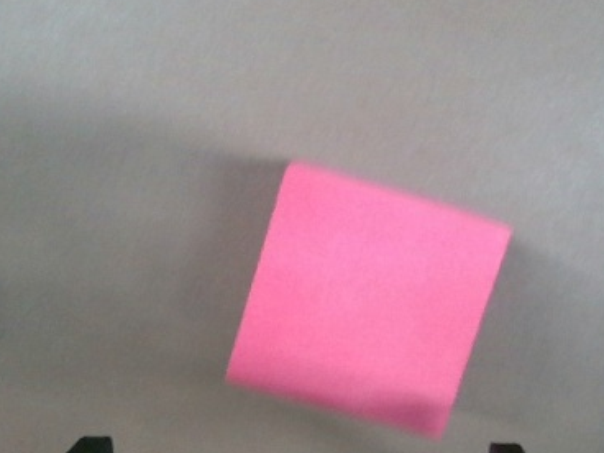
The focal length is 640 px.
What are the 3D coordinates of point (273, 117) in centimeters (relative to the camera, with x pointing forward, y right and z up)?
(21.6, -0.9, 3.7)

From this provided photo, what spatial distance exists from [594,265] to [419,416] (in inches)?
3.67

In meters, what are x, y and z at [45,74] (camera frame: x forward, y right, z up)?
(0.221, -0.087, 0.051)

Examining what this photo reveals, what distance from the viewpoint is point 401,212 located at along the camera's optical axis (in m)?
0.16

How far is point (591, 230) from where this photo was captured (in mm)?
211

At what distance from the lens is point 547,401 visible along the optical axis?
0.22 meters

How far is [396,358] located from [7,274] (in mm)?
146

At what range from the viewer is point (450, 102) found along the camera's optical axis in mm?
211

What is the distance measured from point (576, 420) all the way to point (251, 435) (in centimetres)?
11.5

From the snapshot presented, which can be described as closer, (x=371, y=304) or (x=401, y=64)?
(x=371, y=304)

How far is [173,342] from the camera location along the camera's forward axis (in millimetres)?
227

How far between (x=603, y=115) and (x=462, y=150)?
0.05 m

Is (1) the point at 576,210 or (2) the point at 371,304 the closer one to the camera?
(2) the point at 371,304

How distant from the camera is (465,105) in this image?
0.21 metres

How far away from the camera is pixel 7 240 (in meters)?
0.23

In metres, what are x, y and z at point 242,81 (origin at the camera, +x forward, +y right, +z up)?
(0.216, -0.020, 0.049)

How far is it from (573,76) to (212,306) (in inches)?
5.71

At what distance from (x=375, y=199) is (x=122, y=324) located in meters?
0.12

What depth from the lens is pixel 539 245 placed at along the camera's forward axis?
213 millimetres

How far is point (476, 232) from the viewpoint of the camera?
6.19 inches
